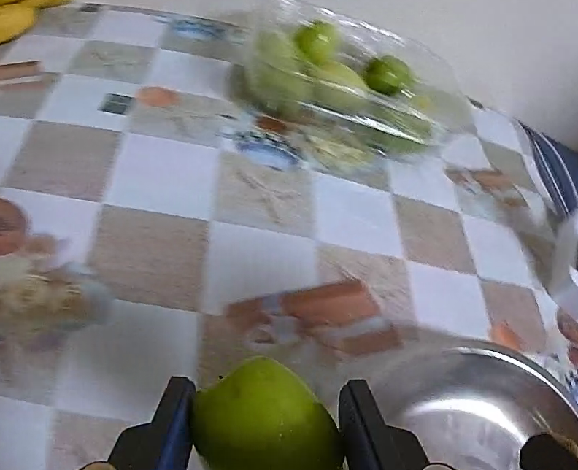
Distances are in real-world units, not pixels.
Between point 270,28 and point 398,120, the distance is 13.3cm.
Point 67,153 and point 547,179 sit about 47.9cm from each other.
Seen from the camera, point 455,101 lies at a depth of 36.1cm.
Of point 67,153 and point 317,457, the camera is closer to point 317,457.
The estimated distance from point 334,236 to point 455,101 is 18.0cm.
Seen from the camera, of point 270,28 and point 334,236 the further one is point 270,28.
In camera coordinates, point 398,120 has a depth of 32.2cm.
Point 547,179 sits 45.3cm from the camera.
